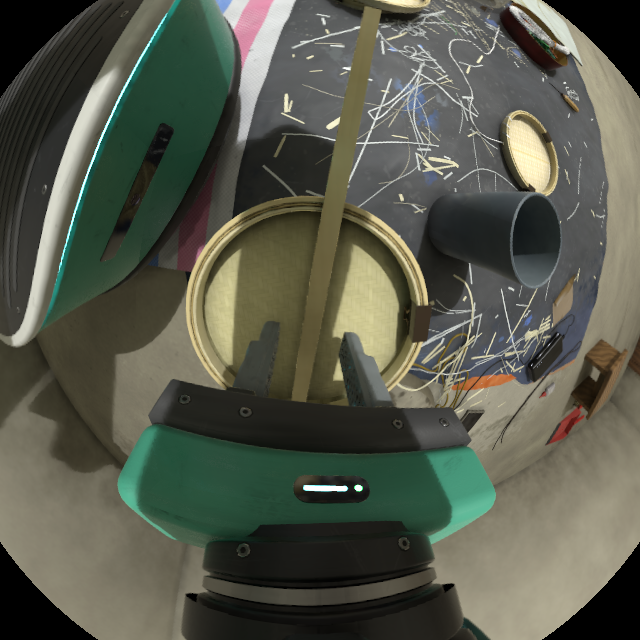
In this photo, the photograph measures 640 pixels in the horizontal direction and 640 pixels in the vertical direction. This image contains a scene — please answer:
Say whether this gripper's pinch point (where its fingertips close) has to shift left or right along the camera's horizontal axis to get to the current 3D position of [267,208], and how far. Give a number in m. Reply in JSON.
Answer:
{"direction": "left", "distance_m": 0.027}

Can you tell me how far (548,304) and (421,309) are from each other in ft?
1.923

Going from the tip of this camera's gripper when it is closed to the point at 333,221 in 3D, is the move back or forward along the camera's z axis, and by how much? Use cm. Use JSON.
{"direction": "back", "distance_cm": 2.7}

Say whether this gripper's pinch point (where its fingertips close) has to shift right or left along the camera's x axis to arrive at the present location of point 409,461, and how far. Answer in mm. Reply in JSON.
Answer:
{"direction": "right", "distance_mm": 33}

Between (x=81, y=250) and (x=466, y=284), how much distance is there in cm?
54.1

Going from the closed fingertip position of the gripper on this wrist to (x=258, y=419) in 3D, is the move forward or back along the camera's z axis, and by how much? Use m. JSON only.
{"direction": "back", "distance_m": 0.099}

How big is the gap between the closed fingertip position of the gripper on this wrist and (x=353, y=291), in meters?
0.054

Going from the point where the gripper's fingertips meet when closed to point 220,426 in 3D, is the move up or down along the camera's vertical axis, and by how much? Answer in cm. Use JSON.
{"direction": "down", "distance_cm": 1.7}

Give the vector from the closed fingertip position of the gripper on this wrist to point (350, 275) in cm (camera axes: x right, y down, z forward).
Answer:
(3.1, -4.8, 1.5)

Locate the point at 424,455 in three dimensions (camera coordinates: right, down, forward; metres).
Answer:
(0.032, 0.042, 0.059)

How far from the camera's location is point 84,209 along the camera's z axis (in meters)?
0.090

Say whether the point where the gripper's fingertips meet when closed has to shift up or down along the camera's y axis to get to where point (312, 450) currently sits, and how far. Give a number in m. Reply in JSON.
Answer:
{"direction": "down", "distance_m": 0.024}

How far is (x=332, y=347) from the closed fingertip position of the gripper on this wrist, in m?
0.047

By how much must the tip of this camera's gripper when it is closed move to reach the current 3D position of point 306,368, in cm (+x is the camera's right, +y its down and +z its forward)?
(-0.4, 2.5, 1.8)

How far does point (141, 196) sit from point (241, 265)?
0.401ft

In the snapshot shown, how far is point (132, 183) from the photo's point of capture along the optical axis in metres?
0.125

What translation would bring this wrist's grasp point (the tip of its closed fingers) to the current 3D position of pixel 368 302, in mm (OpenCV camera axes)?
(47, -28, 25)

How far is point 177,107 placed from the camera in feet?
0.365

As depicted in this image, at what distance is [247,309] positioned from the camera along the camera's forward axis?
0.189 m

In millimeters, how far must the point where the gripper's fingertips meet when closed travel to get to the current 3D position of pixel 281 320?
41
